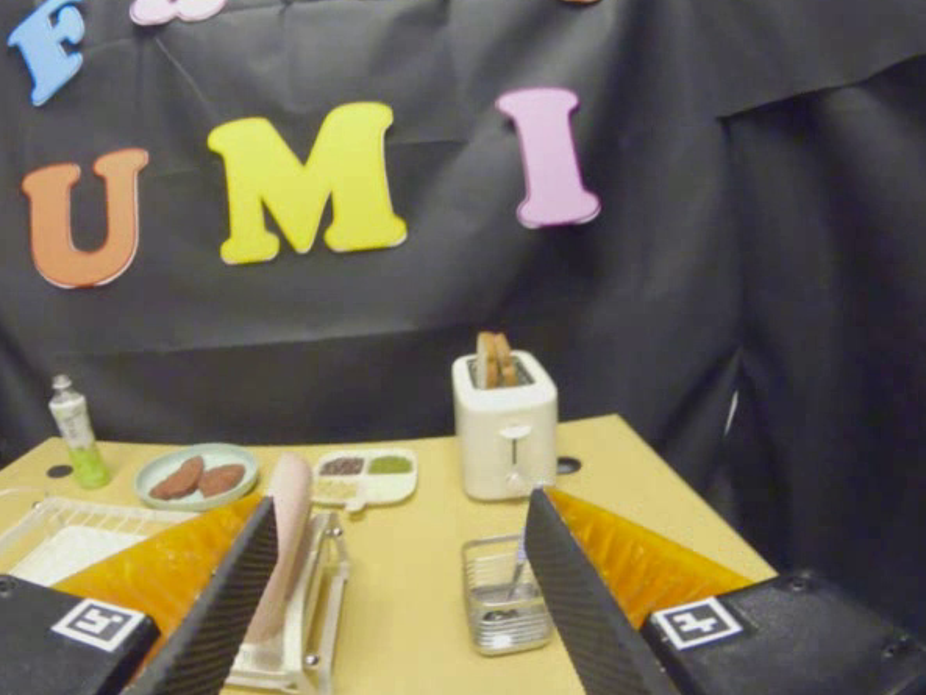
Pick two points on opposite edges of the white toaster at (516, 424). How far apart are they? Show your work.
True size ~ 12.5 cm
Opposite edges: (457, 429), (557, 421)
Size in pixels = sqrt((557 - 457)**2 + (429 - 421)**2) = 100 px
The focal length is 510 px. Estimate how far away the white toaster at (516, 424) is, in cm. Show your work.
Depth = focal length * true size / size in pixels = 510 * 12.5 / 100 = 63.8 cm
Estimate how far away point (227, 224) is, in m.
0.879
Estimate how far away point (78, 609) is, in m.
0.058
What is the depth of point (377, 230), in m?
0.894
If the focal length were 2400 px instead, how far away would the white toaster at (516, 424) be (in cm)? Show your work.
Depth = focal length * true size / size in pixels = 2400 * 12.5 / 100 = 300.0 cm
